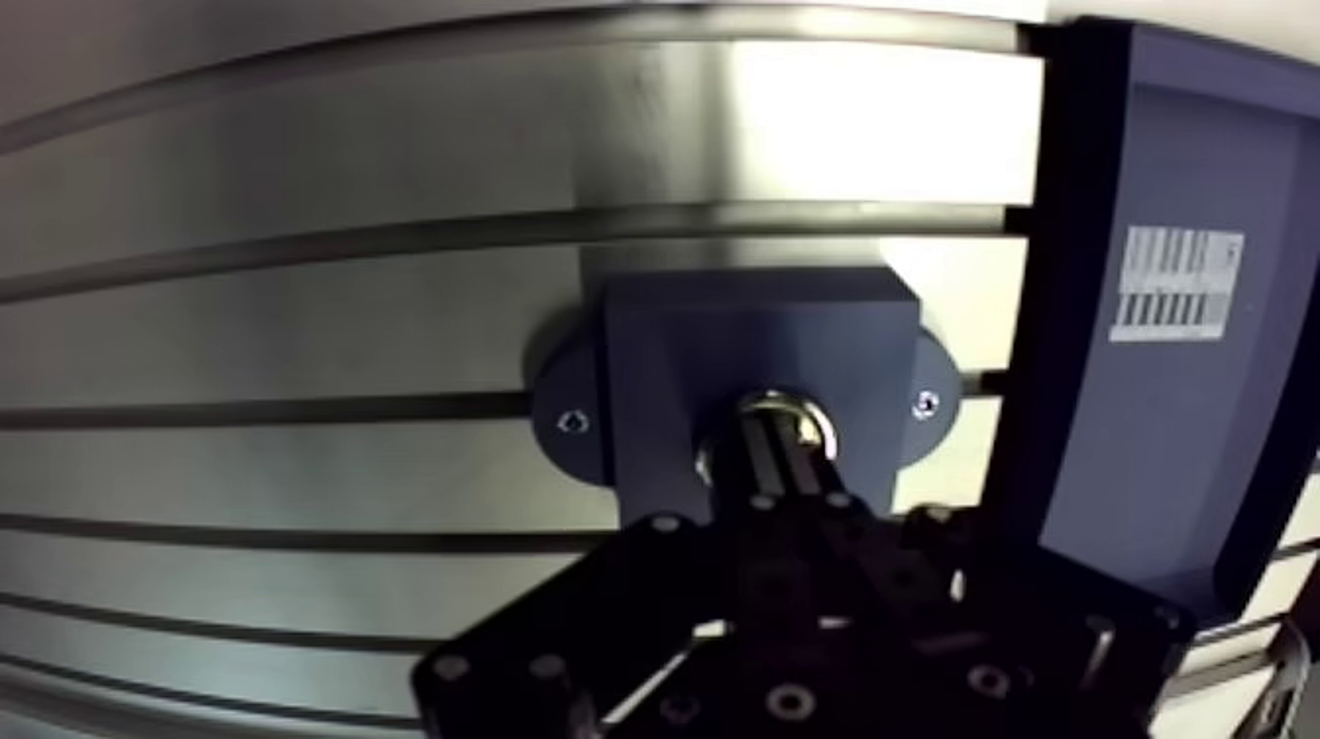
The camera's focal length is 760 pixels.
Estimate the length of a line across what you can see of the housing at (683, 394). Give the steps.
Physical size ≈ 11.7 cm
Endpoints: (532, 404), (959, 378)
Size in the image = √((959 - 532)² + (404 - 378)²) = 428 px
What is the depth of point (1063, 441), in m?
0.181
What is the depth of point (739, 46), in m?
0.164
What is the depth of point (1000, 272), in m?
0.190
